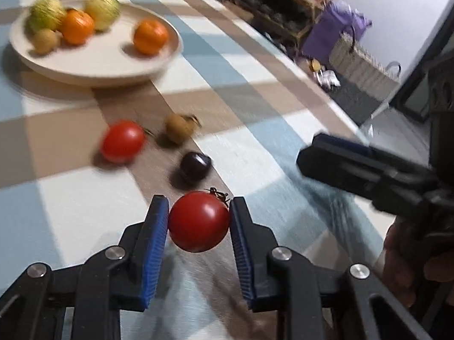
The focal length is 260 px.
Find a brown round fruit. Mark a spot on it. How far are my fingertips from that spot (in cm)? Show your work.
Where the fingertips would meet: pixel (198, 203), depth ≈ 13.1 cm
Brown round fruit: pixel (181, 127), depth ≈ 23.4 cm
Forward = object depth − fingertip depth = 23.4 − 13.1 = 10.3 cm
Right of the fingertips ≈ -1.6 cm
Down from the fingertips ≈ -4.2 cm
Total distance = √(forward² + right² + down²) = √(10.3² + (-1.6)² + (-4.2)²) = 11.2 cm
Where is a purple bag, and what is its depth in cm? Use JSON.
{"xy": [333, 32], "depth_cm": 138.2}
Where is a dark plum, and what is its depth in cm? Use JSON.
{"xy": [193, 167], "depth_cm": 21.2}
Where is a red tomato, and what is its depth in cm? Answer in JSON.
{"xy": [199, 227], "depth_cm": 10.7}
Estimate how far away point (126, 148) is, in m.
0.20
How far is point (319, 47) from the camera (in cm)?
149.7
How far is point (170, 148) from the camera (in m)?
0.24
